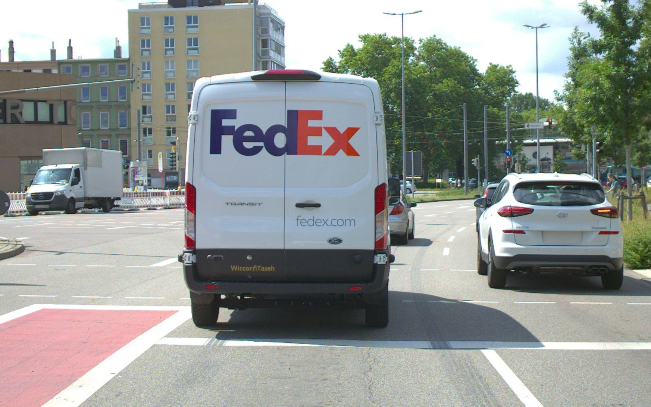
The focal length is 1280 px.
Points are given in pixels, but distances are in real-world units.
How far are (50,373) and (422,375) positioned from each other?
9.52 ft

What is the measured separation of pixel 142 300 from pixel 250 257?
4653 millimetres

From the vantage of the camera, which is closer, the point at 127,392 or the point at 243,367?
the point at 127,392

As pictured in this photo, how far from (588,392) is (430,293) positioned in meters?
7.89

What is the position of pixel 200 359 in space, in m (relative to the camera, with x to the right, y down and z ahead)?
(-1.06, 1.30, 10.78)

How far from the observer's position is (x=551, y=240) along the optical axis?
56.1ft

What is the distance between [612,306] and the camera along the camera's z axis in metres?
15.5

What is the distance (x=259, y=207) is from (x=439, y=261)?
1258 cm

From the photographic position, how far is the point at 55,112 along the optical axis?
237ft

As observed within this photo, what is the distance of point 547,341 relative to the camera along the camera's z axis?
1199cm

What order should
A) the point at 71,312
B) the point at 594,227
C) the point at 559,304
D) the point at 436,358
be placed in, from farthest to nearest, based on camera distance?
the point at 594,227, the point at 559,304, the point at 71,312, the point at 436,358

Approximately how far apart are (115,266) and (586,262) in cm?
843

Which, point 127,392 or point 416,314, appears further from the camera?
point 416,314

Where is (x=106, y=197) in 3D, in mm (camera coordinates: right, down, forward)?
(-10439, -282, 60779)

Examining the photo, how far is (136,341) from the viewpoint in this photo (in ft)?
38.9

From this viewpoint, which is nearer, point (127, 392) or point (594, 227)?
point (127, 392)

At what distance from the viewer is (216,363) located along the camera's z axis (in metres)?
10.5

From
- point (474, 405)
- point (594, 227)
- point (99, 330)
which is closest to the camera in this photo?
point (474, 405)

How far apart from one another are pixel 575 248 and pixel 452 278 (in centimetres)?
320

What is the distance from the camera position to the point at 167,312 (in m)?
14.5

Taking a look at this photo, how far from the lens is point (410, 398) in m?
8.85

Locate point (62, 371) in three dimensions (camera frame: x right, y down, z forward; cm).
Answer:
(-205, 130, 999)

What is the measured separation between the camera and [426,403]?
346 inches
